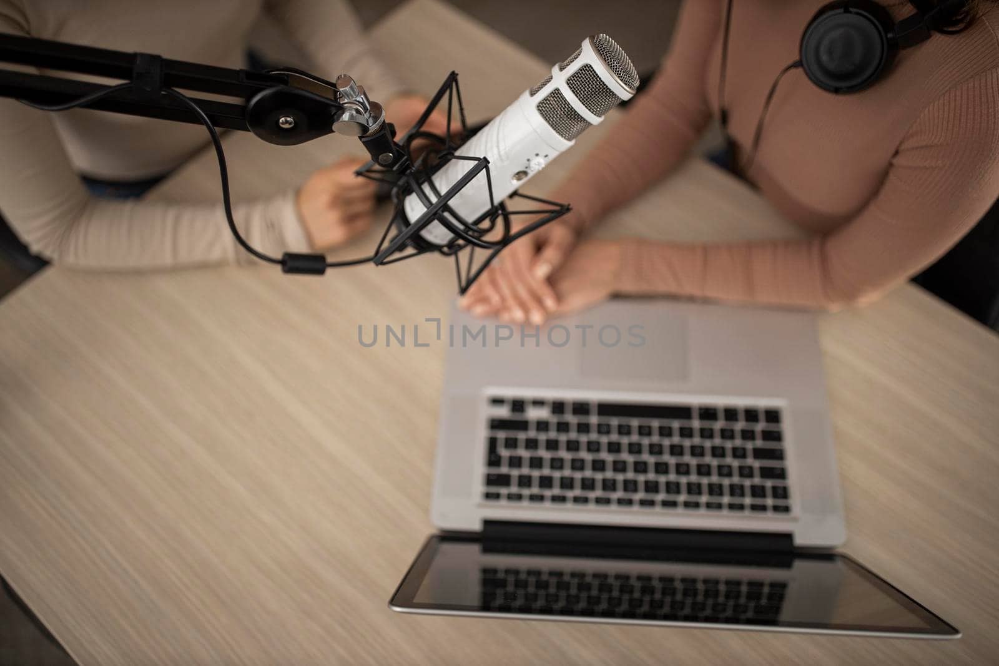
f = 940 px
Please compute the straight-line distance between the open laptop @ (x=645, y=475) and the laptop keyboard @ (x=634, y=455).
(A) 57 mm (B) 34 mm (C) 20 mm
(C) 20 mm
please estimate depth for pixel (x=104, y=414)
(A) 864 mm (B) 409 mm (C) 194 mm (D) 1824 mm
(A) 864 mm
What's the range from the camera to the condenser microphone?
(A) 586 mm (B) 980 mm (C) 1640 mm
(A) 586 mm
Report the depth value at the black keyboard key @ (x=644, y=411).
(A) 842 mm (B) 150 mm (C) 474 mm (D) 267 mm
(A) 842 mm
Which is farther away in this picture, the laptop keyboard @ (x=634, y=455) or pixel (x=522, y=150)?
(A) pixel (x=522, y=150) (B) the laptop keyboard @ (x=634, y=455)
(B) the laptop keyboard @ (x=634, y=455)
Checking: how far is the open laptop @ (x=645, y=475) from my camera right now?
(A) 141 mm (B) 820 mm (C) 455 mm (D) 253 mm
(B) 820 mm
In this picture, how far from the camera is pixel (x=848, y=136)?
(A) 815 mm (B) 490 mm
(A) 815 mm
how far away is pixel (x=835, y=357) from the camera in this shot
(A) 368 mm (B) 869 mm (C) 566 mm
(B) 869 mm
